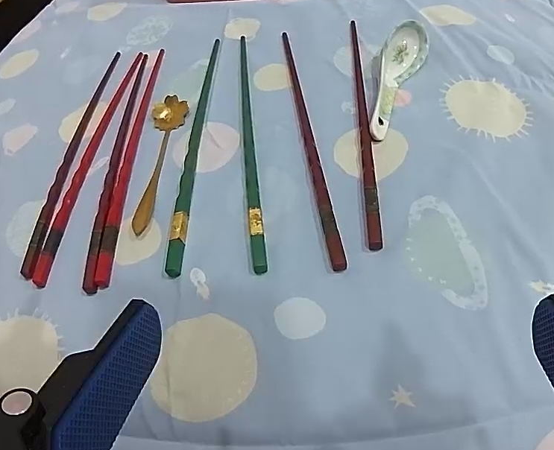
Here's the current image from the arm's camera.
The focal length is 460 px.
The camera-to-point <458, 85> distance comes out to 312 mm.
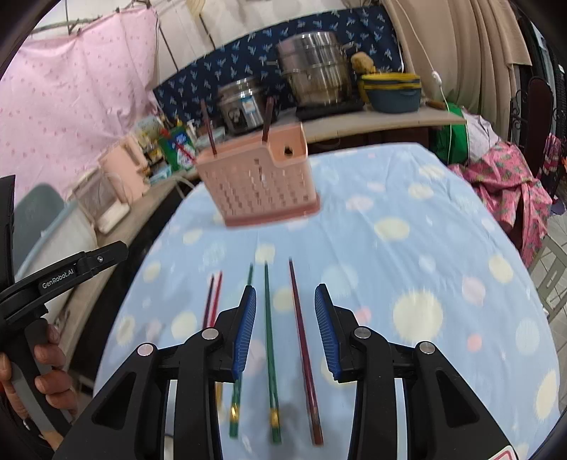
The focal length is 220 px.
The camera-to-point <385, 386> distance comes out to 49 mm.
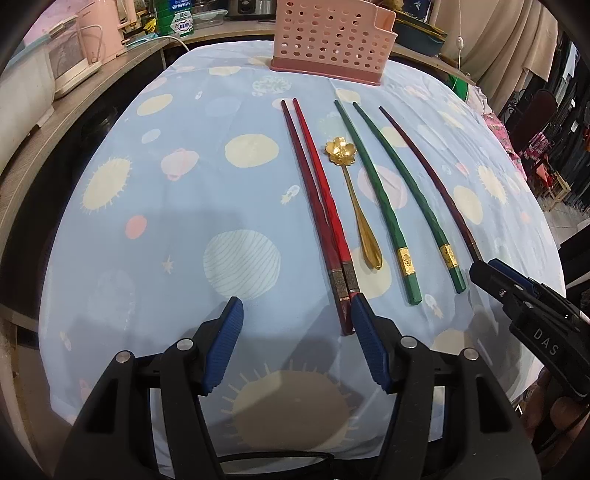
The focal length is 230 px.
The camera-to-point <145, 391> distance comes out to 57 mm.
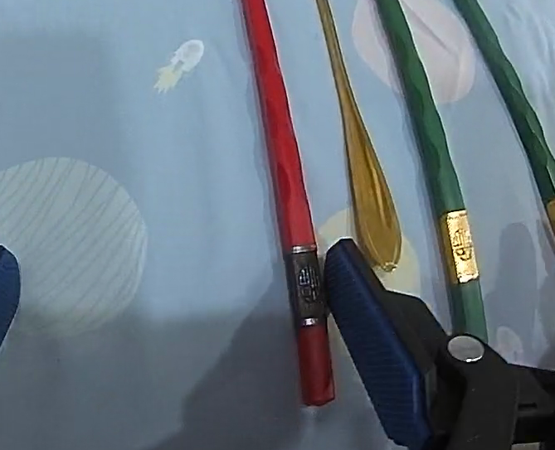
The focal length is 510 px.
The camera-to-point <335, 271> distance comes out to 121 mm.
